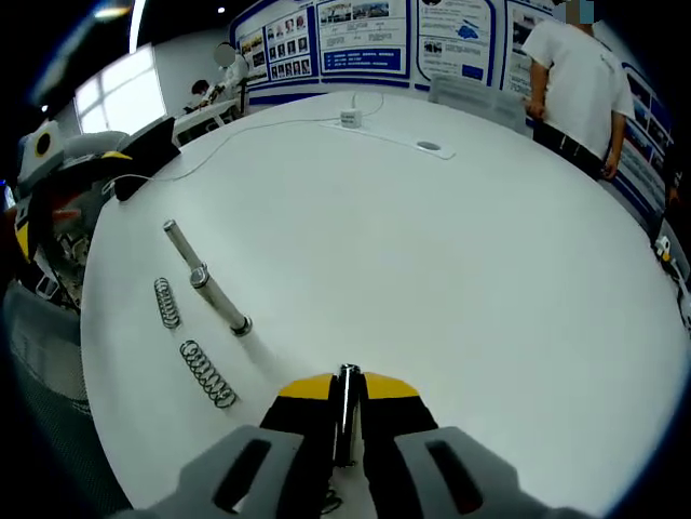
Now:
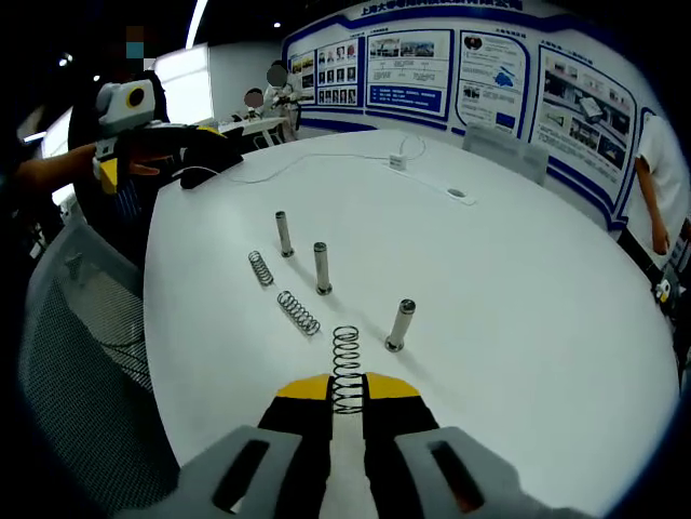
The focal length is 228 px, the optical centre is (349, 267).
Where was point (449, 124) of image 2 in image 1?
[412, 81]
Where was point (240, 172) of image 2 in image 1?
[173, 168]
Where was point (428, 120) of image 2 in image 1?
[388, 79]
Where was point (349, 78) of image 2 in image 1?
[301, 49]
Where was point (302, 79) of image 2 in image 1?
[253, 58]
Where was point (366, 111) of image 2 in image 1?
[322, 80]
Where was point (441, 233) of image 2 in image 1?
[414, 200]
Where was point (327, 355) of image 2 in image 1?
hidden
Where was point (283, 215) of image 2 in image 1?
[174, 222]
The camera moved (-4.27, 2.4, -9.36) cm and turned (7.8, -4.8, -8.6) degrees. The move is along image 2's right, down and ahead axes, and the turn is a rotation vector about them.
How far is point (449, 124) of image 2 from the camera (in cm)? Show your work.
Same point in image 1: (412, 81)
Lens distortion: too large to triangulate
Depth by eye ≈ 176.6 cm
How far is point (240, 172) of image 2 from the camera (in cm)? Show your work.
Same point in image 1: (173, 168)
Lens distortion: too large to triangulate
Depth by eye ≈ 54.6 cm
